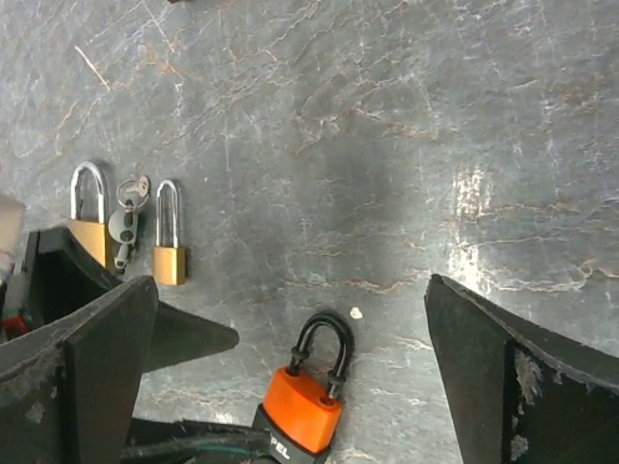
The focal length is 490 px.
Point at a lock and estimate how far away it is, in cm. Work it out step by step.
Pixel: (301, 409)
Opposite edges: (278, 460), (346, 324)
Apparent size = √((346 − 278)² + (460 − 324)²) = 152 px
Physical size ≈ 8.4 cm
Distance from the camera = focal length × physical size ÷ apparent size = 490 × 8.4 ÷ 152 = 27.1 cm
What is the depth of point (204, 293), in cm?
33.3
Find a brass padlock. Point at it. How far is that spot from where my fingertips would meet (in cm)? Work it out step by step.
Where the fingertips would meet: at (291, 288), depth ≈ 14.9 cm
Brass padlock: at (167, 253), depth ≈ 33.6 cm
Forward = object depth − fingertip depth = 33.6 − 14.9 = 18.7 cm
Right of the fingertips ≈ -8.7 cm
Down from the fingertips ≈ 0.2 cm
Total distance = √(forward² + right² + down²) = √(18.7² + (-8.7)² + 0.2²) = 20.6 cm
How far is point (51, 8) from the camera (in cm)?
44.4
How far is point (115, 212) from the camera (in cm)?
36.1
